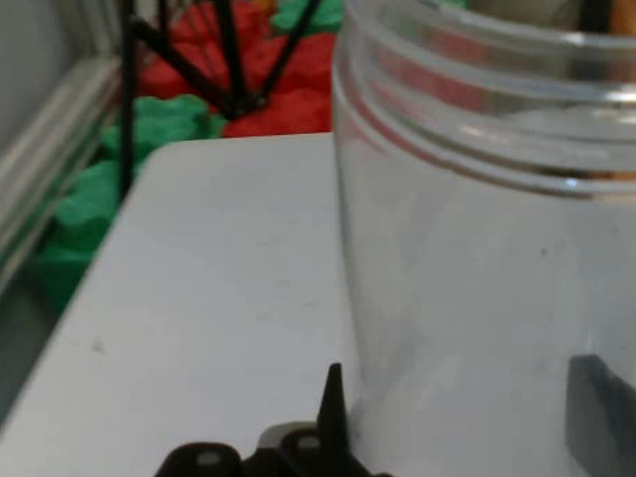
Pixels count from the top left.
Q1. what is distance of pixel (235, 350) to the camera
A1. The distance between the lens and pixel (235, 350) is 59.5 cm.

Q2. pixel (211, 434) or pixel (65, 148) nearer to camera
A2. In the depth comparison of pixel (211, 434) and pixel (65, 148), the closer one is pixel (211, 434).

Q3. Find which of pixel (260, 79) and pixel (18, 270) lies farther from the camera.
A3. Comparing how far pixel (260, 79) and pixel (18, 270) are from the camera, the farther is pixel (260, 79).

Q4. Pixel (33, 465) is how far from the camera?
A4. Pixel (33, 465) lies at roughly 53.4 cm from the camera.

